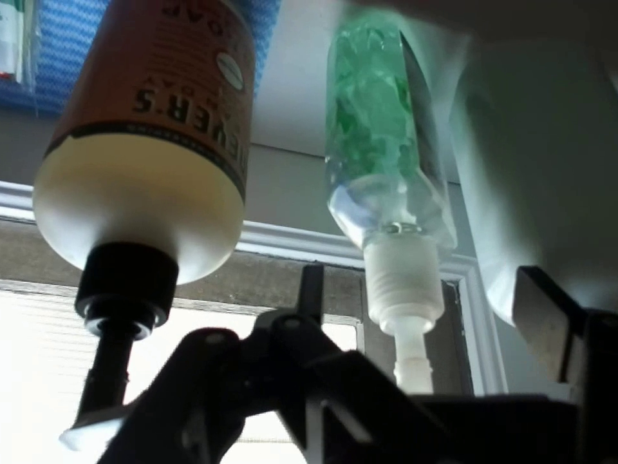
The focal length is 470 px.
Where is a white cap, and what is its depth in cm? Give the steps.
Position in the image: (403, 287)
Opposite edges: (370, 317), (443, 311)
Size in the image = √((443 - 370)² + (317 - 311)²) = 73 px
Actual size ≈ 2.6 cm
Depth = focal length × actual size / size in the image = 470 × 2.6 / 73 = 16.7 cm
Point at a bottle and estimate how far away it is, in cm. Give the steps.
Position in the image: (389, 208)
Opposite edges: (331, 214), (445, 192)
Size in the image = √((445 - 331)² + (214 - 192)²) = 116 px
Actual size ≈ 4.6 cm
Depth = focal length × actual size / size in the image = 470 × 4.6 / 116 = 18.6 cm
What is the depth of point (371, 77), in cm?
20.2
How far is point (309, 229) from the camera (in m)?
0.278
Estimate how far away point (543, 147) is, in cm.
19.4
